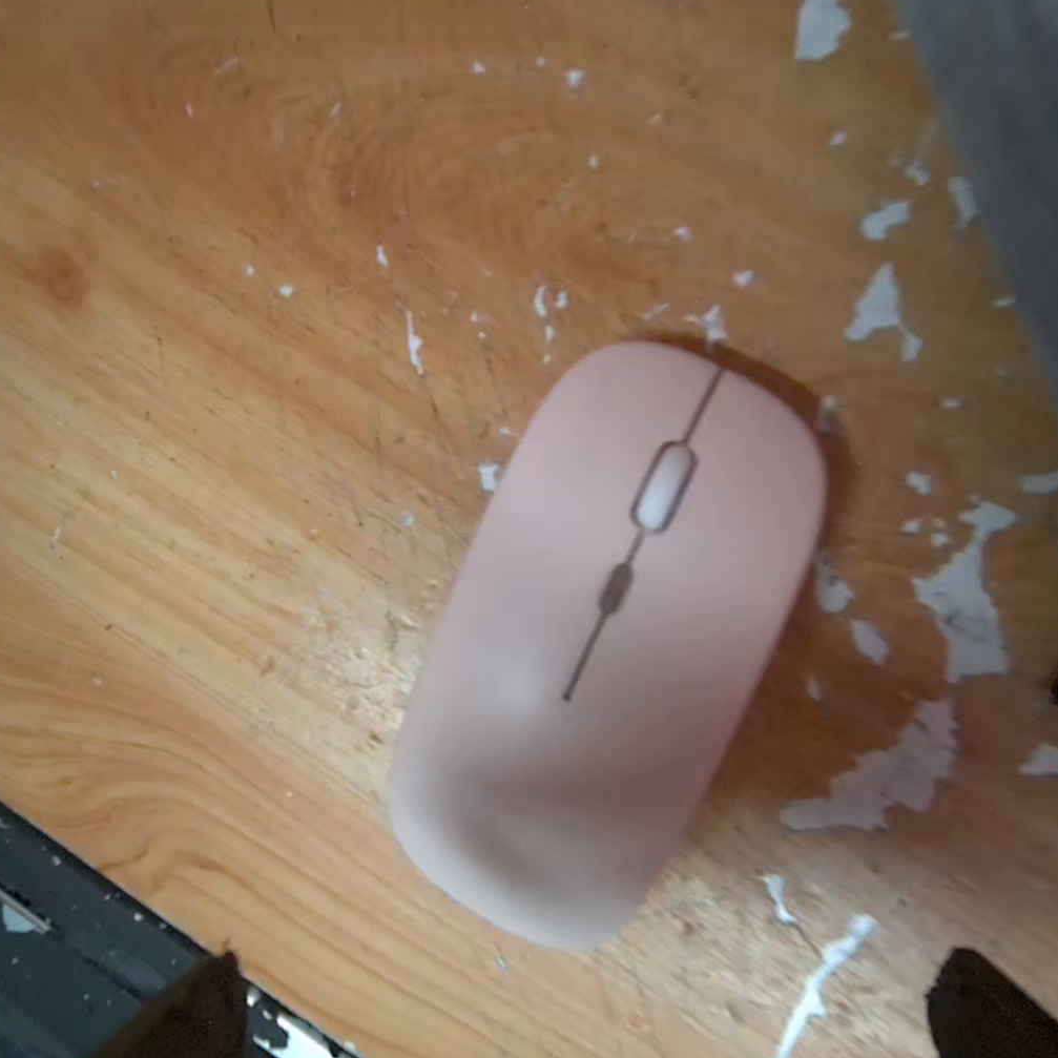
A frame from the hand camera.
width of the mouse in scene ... 5.5 cm
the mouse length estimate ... 10.4 cm
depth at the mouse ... 12.1 cm
